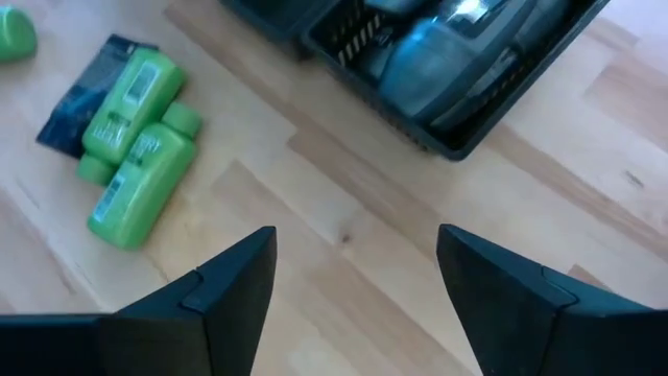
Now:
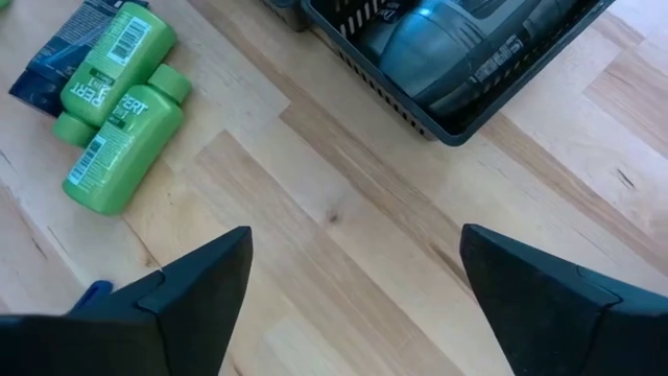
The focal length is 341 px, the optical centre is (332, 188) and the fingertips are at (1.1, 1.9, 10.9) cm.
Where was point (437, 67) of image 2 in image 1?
[434, 87]
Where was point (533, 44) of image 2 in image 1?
[527, 56]
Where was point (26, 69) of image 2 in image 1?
[51, 117]
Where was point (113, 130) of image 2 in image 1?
[131, 168]
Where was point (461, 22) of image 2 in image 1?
[453, 44]
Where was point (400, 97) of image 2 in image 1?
[400, 117]
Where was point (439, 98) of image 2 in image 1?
[439, 115]
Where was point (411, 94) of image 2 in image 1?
[411, 114]
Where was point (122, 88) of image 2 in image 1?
[138, 128]
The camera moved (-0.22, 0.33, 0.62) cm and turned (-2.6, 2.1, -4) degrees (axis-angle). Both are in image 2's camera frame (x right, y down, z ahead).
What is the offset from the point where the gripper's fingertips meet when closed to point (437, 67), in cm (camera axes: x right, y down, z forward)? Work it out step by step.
Same point in image 1: (434, 87)
Lens distortion: small
With the camera's turn undone = (434, 87) rotated by (2.6, -2.1, 4) degrees = (429, 78)
Parallax in y = 78 − 67 = 11 px
Pixels from centre = 78 − 188 = -110 px
Depth = (focal length × move down − pixels from centre × move ahead) / parallax = (341 × 0.33 − (-110) × 0.62) / 11 = (112.53 − (-68.2)) / 11 = 180.73 / 11 = 16.4 cm
Right of the camera = (x − centre x) × depth / focal length = (437 − 332) × 16.4 / 341 = 5.0 cm
Down from the camera = (y − centre y) × depth / focal length = (67 − 188) × 16.4 / 341 = -5.8 cm
Offset = (right, down, depth) − fingertips = (5.0, -5.8, 16.4) − (1.1, 1.9, 10.9) = (3.9, -7.7, 5.5) cm
Between the fingers? no
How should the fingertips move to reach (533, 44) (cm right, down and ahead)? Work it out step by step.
Same point in image 1: (527, 56)
Lens distortion: small
With the camera's turn undone = (527, 56) rotated by (2.6, -2.1, 4) degrees = (523, 54)
Parallax in x = 523 − 533 = -10 px
Pixels from centre = 523 − 332 = 191 px
Depth = (focal length × move right − pixels from centre × move ahead) / parallax = (341 × (-0.22) − 191 × 0.62) / (-10) = (-75.02 − 118.42) / (-10) = -193.44 / (-10) = 19.3 cm
Right of the camera ≈ 11.5 cm
Down from the camera ≈ -8.3 cm
Offset = (right, down, depth) − fingertips = (11.5, -8.3, 19.3) − (1.1, 1.9, 10.9) = (10.4, -10.2, 8.4) cm
Between the fingers? no
